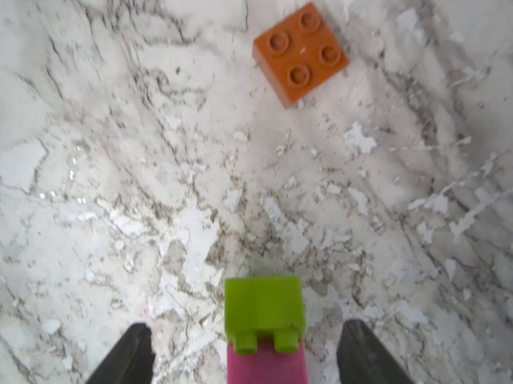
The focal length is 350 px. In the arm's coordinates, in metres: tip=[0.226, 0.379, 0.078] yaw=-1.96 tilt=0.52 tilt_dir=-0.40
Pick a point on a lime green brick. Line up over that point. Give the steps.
Lime green brick: pixel (263, 302)
Spot straight below the gripper: (238, 289)
Gap right in the picture ~ 0.010 m
Gap up in the picture ~ -0.003 m
Picture right, in the arm's axes = (cos(yaw), sin(yaw)) = (cos(-1.96), sin(-1.96)) = (-0.379, -0.925)
Picture up, in the arm's axes = (-sin(yaw), cos(yaw)) = (0.925, -0.379)
Move = gap right * picture right + gap up * picture up = 0.010 * (-0.379, -0.925) + (-0.003) * (0.925, -0.379) = (-0.007, -0.008) m
Target = tip + move = (0.226, 0.379) + (-0.007, -0.008) = (0.219, 0.371) m
Length of the move = sqrt((-0.007)**2 + (-0.008)**2) = 0.011 m
Lined up to begin with (within 0.02 m)? 0.011 < 0.02, so yes
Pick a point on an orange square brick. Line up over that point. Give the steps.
Orange square brick: pixel (298, 52)
Spot straight below the gripper: (238, 289)
Gap right in the picture ~ 0.026 m
Gap up in the picture ~ 0.094 m
Picture right, in the arm's axes = (cos(yaw), sin(yaw)) = (cos(-1.96), sin(-1.96)) = (-0.379, -0.925)
Picture up, in the arm's axes = (-sin(yaw), cos(yaw)) = (0.925, -0.379)
Move = gap right * picture right + gap up * picture up = 0.026 * (-0.379, -0.925) + 0.094 * (0.925, -0.379) = (0.077, -0.060) m
Target = tip + move = (0.226, 0.379) + (0.077, -0.060) = (0.303, 0.319) m
Length of the move = sqrt(0.077**2 + (-0.060)**2) = 0.098 m
Lined up to begin with (within 0.02 m)? 0.098 >= 0.02, so no
